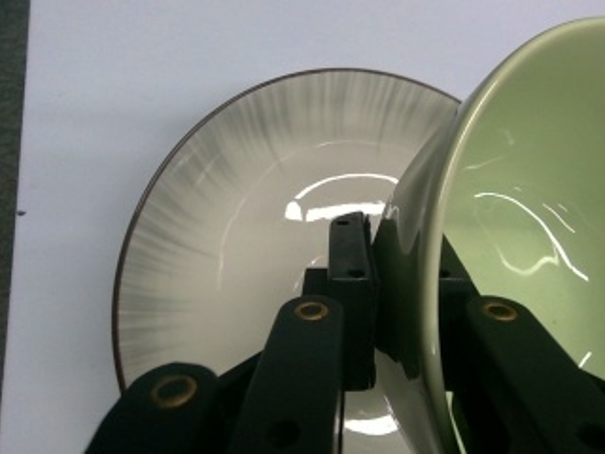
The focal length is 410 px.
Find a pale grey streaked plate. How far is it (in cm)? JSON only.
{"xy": [293, 157], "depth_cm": 17.1}
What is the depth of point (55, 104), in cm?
15.8
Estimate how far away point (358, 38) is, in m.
0.207
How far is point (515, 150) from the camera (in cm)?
11.4
